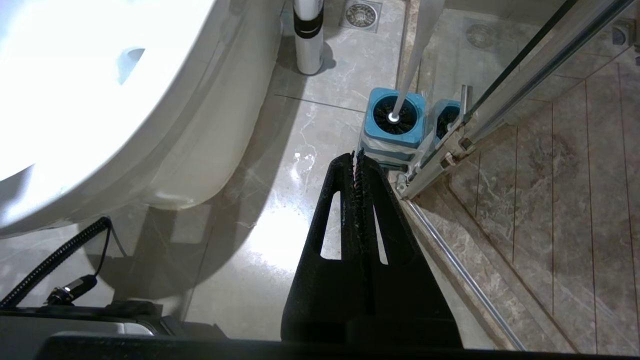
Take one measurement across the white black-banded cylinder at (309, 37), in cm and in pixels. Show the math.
True span ≈ 5.9 cm
Edges: (295, 37), (323, 37)
Apparent span = 323 - 295 = 28 px
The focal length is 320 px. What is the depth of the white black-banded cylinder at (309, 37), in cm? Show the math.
Distance from the camera = focal length × true span / apparent span = 320 × 5.9 / 28 = 67.4 cm
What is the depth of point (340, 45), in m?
0.821
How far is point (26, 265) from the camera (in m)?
0.663
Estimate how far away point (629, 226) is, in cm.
69.3
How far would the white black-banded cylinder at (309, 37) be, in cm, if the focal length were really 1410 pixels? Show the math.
Distance from the camera = focal length × true span / apparent span = 1410 × 5.9 / 28 = 297.1 cm
